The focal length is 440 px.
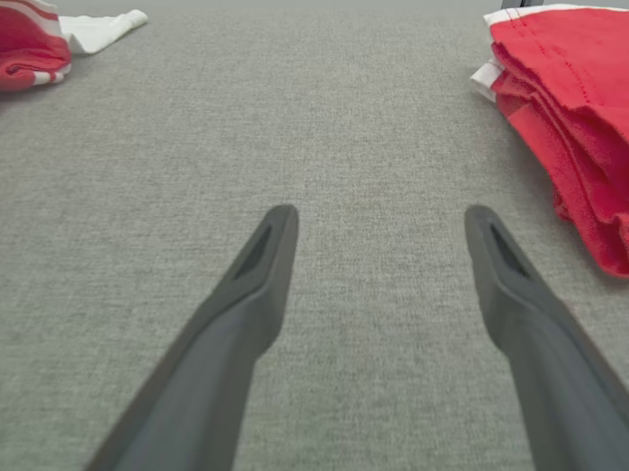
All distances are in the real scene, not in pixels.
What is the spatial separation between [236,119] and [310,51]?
0.282ft

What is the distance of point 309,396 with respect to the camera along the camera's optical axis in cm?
13.8

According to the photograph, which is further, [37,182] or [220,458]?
[37,182]

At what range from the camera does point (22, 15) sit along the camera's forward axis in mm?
243

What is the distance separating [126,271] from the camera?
0.564 feet

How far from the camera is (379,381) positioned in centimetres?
13.8

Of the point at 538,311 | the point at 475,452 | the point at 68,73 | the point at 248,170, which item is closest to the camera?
the point at 538,311

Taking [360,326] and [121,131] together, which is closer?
[360,326]

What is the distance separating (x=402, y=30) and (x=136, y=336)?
251 mm

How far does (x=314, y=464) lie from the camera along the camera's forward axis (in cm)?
12.8

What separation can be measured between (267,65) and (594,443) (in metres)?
0.258

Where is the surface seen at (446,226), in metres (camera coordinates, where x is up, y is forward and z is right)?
(0.003, 0.170, 0.052)

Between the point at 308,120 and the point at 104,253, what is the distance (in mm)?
106

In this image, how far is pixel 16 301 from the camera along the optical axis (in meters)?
0.168

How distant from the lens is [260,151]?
0.683 feet

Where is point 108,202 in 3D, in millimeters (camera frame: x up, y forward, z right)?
(14, 195, -83)

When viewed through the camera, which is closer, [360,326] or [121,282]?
[360,326]

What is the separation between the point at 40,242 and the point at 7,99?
0.407 feet

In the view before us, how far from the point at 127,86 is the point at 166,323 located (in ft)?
0.527

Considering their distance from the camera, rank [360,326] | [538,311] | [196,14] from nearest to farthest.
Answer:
[538,311] < [360,326] < [196,14]

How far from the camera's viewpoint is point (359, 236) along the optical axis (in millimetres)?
171

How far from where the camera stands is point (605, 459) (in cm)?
5.2

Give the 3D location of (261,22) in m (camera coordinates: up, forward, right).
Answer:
(0.156, 0.319, -0.039)
